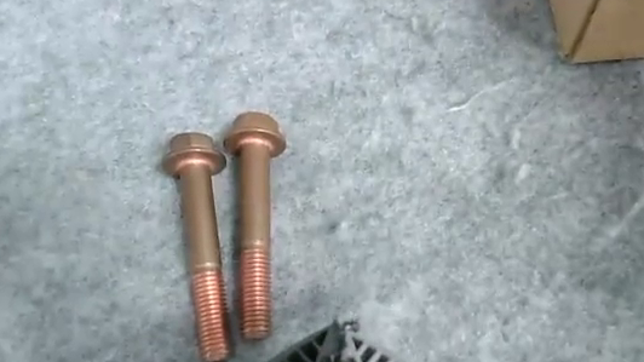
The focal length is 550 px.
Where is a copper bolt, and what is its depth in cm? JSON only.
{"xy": [193, 161], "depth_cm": 17.8}
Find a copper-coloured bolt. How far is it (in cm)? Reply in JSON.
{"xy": [257, 141], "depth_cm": 18.0}
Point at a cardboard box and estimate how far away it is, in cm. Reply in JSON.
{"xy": [617, 10], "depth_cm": 17.8}
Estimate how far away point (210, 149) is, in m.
0.179
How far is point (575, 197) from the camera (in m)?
0.181
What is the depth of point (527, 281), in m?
0.171
